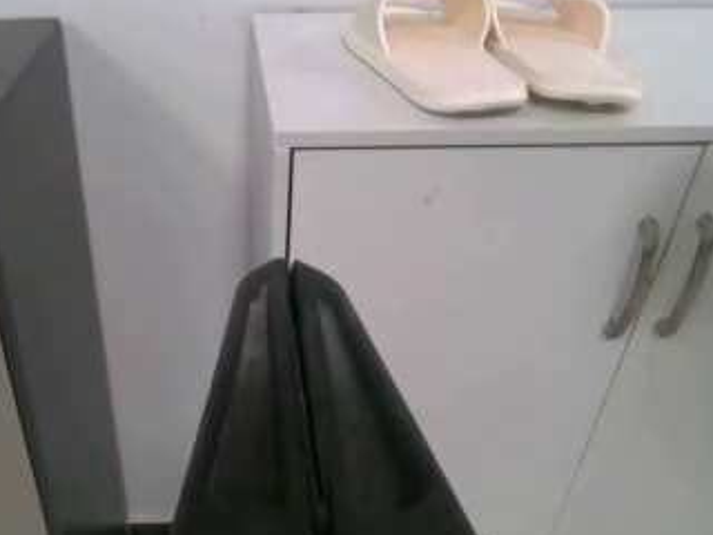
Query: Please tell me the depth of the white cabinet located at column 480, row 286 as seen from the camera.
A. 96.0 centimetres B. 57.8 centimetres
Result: B
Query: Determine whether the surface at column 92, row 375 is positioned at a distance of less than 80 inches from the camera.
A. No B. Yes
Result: B
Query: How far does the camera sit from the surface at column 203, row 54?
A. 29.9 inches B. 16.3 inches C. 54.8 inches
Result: A
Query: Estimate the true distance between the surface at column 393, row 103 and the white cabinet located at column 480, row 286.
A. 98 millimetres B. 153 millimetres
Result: B
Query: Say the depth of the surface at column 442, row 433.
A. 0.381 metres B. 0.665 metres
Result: B
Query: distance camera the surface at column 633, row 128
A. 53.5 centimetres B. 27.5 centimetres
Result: A
